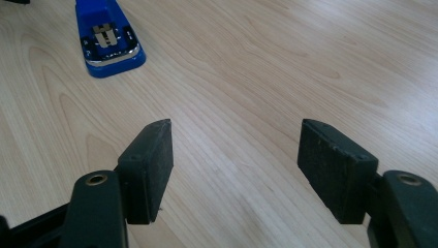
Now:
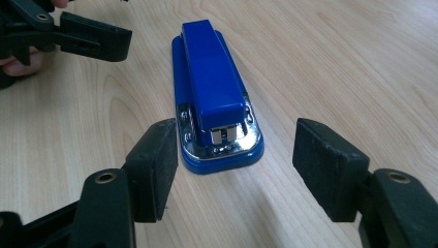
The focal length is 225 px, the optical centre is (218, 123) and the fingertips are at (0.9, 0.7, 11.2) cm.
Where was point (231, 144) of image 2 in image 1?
[118, 50]
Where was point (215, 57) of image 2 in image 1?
out of view
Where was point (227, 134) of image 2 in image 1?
[108, 37]
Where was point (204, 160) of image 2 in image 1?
[102, 65]
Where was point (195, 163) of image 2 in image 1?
[96, 68]
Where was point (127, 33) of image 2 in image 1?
out of view
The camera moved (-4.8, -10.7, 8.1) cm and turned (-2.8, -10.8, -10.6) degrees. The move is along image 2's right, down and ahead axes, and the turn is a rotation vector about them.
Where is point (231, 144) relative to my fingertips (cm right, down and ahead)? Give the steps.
Match in image 1: (118, 50)
Lens distortion: small
With the camera's turn undone = (118, 50) rotated by (2.8, 10.8, 10.6) degrees = (179, 29)
Parallax in y = 29 - 144 = -115 px
Pixels from centre = 29 - 123 = -94 px
Depth = (focal length * move down - pixels from centre * move ahead) / parallax = (225 * (-10.7) - (-94) * 8.1) / (-115) = (-2407.5 - (-761.4)) / (-115) = -1646.1 / (-115) = 14.3 cm
Right of the camera = (x - centre x) * depth / focal length = (231 - 218) * 14.3 / 225 = 0.8 cm
Down from the camera = (y - centre y) * depth / focal length = (144 - 123) * 14.3 / 225 = 1.3 cm
From the fingertips = (right, down, depth) - fingertips = (0.8, 1.3, 14.3) - (0.9, 0.7, 11.2) = (-0.1, 0.6, 3.1) cm
Between the fingers? no
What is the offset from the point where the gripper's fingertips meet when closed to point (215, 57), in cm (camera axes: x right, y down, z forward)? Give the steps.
Match in image 1: out of view, so can't triangulate
Depth by eye ≈ 12.9 cm
Right of the camera = (x - centre x) * depth / focal length = (215 - 218) * 12.9 / 225 = -0.2 cm
Down from the camera = (y - centre y) * depth / focal length = (57 - 123) * 12.9 / 225 = -3.8 cm
From the fingertips = (right, down, depth) - fingertips = (-0.2, -3.8, 12.9) - (0.9, 0.7, 11.2) = (-1.1, -4.5, 1.7) cm
Between the fingers? no
